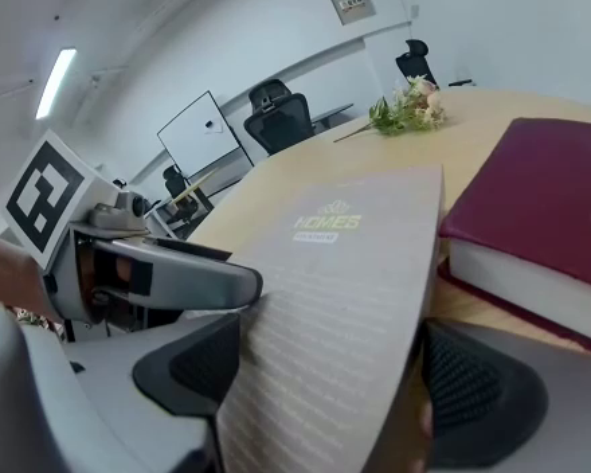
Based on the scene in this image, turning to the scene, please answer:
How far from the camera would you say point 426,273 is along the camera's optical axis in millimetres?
85

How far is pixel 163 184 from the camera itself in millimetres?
3552

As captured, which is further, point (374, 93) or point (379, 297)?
point (374, 93)

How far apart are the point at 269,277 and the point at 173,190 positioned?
140.68 inches

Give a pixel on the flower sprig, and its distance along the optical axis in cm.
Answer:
[408, 106], 33.3 cm

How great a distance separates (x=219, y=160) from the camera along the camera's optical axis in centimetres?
301.7

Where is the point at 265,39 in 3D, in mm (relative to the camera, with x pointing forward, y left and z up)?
(1883, 477, 2413)

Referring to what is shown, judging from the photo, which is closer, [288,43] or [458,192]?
[458,192]

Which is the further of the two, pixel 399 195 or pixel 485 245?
pixel 399 195

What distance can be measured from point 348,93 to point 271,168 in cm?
235.4

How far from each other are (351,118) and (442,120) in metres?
2.530

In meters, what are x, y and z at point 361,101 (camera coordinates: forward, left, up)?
(2.236, -0.834, 1.790)

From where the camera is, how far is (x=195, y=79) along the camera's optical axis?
2.312 meters

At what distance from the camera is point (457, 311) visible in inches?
3.74

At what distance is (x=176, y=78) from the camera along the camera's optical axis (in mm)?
2319

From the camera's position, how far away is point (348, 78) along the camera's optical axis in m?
2.087

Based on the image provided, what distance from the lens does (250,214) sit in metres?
0.401

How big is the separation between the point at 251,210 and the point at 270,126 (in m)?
1.265
